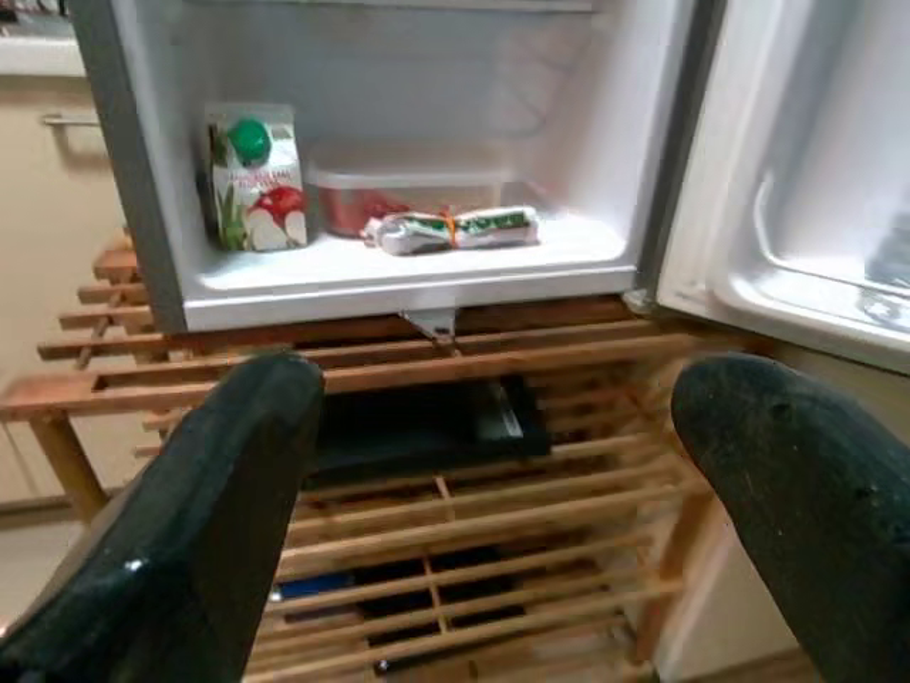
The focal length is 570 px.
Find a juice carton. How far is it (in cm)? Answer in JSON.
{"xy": [252, 174], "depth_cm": 43.8}
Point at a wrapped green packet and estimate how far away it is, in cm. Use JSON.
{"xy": [452, 229], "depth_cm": 48.4}
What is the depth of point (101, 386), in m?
0.385
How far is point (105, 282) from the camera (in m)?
0.516
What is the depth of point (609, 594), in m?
0.738
